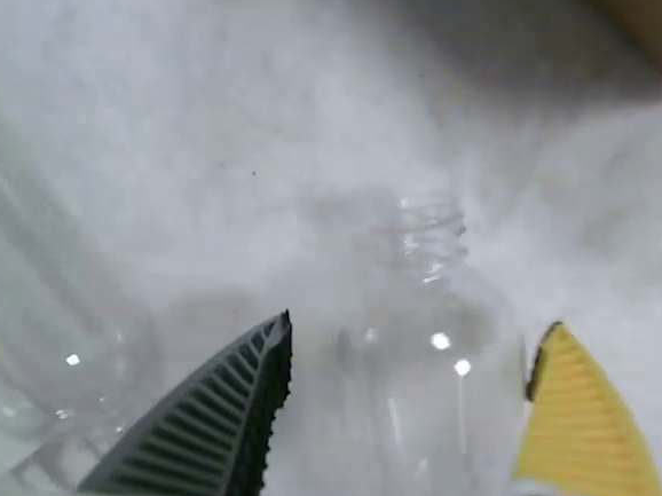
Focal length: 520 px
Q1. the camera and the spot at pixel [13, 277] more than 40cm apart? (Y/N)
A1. N

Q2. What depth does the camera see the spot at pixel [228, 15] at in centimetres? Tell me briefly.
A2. Seen from the camera, the spot at pixel [228, 15] lies at a depth of 12.8cm.

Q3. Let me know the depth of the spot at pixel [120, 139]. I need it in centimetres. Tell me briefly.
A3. The spot at pixel [120, 139] has a depth from the camera of 13.7cm.

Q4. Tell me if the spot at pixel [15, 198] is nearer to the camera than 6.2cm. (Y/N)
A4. N

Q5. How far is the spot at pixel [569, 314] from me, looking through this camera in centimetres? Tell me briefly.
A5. The camera sees the spot at pixel [569, 314] at a depth of 13.4cm.

